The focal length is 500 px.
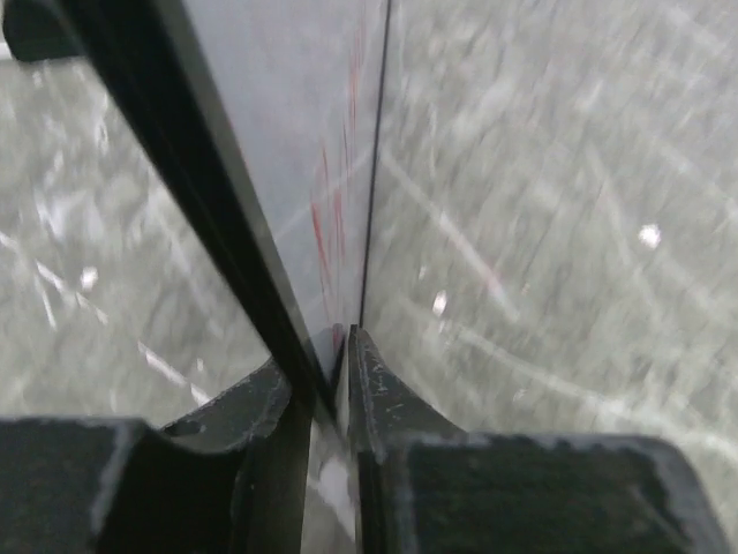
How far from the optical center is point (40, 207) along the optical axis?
0.210 m

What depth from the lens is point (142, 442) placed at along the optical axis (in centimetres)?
3.5

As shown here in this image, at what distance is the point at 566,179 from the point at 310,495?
182 millimetres

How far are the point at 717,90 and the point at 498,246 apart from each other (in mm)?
173

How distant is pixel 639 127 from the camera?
0.260 meters

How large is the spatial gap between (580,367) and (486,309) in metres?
0.042

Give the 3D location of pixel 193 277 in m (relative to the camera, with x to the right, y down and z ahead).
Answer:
(-0.072, 0.000, 0.201)

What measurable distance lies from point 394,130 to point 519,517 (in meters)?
0.232

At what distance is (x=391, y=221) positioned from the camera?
22.2 centimetres

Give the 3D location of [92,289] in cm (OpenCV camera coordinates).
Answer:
(-11.1, 0.5, 19.5)

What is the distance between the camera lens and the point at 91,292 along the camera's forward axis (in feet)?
0.637

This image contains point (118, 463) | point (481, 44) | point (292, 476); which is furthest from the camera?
point (481, 44)

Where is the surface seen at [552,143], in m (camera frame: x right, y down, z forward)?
(0.092, -0.066, 0.250)

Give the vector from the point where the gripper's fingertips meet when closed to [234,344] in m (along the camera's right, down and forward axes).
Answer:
(-0.041, 0.008, 0.041)

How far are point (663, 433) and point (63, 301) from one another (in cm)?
23.6

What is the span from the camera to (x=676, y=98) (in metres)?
0.273

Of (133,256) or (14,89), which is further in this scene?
(14,89)

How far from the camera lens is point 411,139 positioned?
24.4 centimetres

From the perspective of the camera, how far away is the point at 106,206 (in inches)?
8.39

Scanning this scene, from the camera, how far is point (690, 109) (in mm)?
270

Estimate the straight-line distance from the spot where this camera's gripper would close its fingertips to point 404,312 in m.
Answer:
0.058

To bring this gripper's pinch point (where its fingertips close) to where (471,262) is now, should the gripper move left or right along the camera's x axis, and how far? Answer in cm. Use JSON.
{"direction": "right", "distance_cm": 5.4}

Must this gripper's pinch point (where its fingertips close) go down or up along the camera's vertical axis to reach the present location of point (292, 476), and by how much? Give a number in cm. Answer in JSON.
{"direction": "down", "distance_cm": 2.0}

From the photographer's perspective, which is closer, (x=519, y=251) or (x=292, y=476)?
(x=292, y=476)

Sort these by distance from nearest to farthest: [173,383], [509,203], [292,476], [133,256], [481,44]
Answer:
[292,476] → [173,383] → [133,256] → [509,203] → [481,44]

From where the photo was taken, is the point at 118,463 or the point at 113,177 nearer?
the point at 118,463

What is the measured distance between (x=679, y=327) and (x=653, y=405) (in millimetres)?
39
